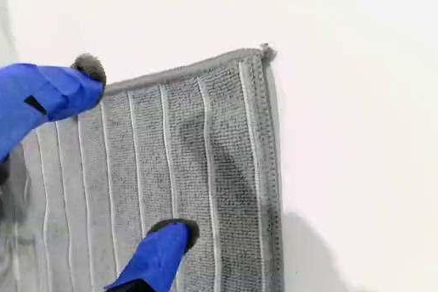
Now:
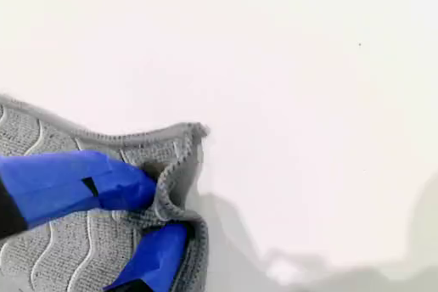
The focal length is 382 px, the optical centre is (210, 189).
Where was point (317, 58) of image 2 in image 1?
out of view
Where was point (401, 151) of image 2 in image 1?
out of view
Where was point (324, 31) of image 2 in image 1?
out of view
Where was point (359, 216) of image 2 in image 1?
out of view
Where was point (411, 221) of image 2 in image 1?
out of view
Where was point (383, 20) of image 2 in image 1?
out of view
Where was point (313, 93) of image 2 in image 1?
out of view
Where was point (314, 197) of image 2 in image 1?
out of view
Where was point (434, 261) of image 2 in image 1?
out of view
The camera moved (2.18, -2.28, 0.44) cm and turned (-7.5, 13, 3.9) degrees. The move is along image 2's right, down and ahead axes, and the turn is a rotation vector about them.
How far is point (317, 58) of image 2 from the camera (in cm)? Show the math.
In image 1: out of view, so can't triangulate
Depth by eye ≈ 11.5 cm
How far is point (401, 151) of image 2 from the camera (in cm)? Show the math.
In image 1: out of view, so can't triangulate
Depth by eye ≈ 11.0 cm
